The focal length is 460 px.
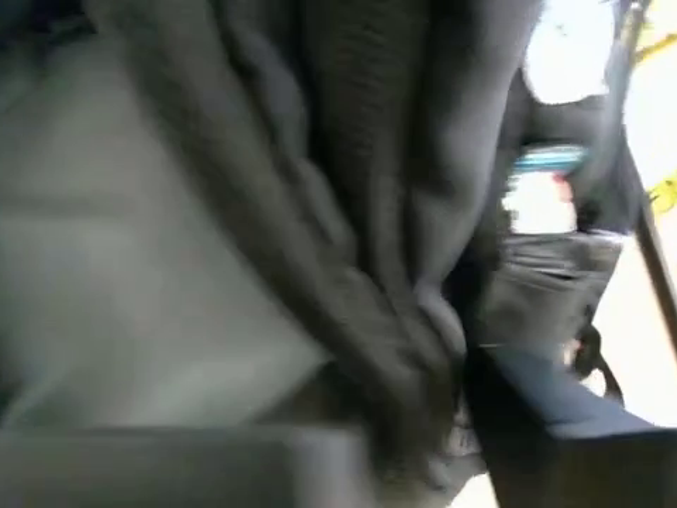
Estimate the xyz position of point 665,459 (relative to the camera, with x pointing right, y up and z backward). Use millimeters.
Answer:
(26, -16, -33)

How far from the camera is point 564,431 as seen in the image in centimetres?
5.3

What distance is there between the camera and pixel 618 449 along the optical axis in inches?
1.55

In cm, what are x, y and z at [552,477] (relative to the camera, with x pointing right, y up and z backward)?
(2.5, -2.7, -5.1)

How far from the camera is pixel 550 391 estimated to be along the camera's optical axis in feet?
0.208

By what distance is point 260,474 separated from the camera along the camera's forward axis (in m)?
0.035

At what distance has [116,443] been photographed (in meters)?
0.036

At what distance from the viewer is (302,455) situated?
0.034 m

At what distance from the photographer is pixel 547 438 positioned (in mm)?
53

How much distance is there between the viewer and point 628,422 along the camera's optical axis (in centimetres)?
5.4

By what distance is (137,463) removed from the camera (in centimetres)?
3.6

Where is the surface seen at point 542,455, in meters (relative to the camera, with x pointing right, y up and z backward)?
(0.025, -0.025, -0.054)
